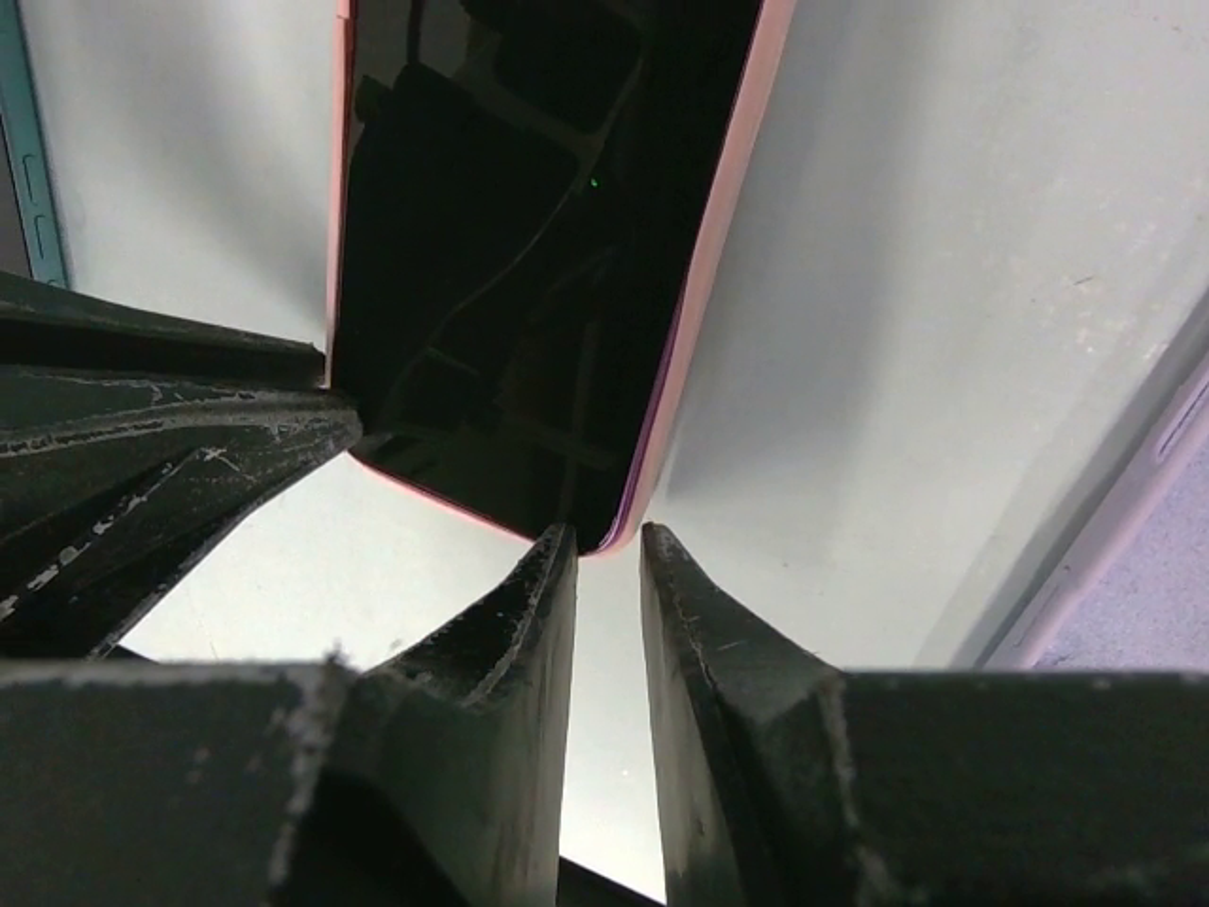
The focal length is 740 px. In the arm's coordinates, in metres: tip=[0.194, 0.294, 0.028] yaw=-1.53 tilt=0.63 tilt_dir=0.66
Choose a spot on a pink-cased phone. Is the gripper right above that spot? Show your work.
Pink-cased phone: at (766, 48)
Going straight down, the gripper lands at: (611, 537)
Gap right in the image ≈ 0.027 m
Gap up in the image ≈ 0.087 m
Image right, in the arm's axes = (cos(yaw), sin(yaw)) = (cos(-1.53), sin(-1.53)) = (0.041, -0.999)
Image up, in the arm's axes = (-sin(yaw), cos(yaw)) = (0.999, 0.041)
Move = gap right * image right + gap up * image up = 0.027 * (0.041, -0.999) + 0.087 * (0.999, 0.041) = (0.088, -0.023) m
Target = tip + move = (0.194, 0.294) + (0.088, -0.023) = (0.282, 0.271) m
Length of the move = sqrt(0.088^2 + (-0.023)^2) = 0.091 m
Lined up (within 0.02 m)? 0.091 >= 0.02, so no
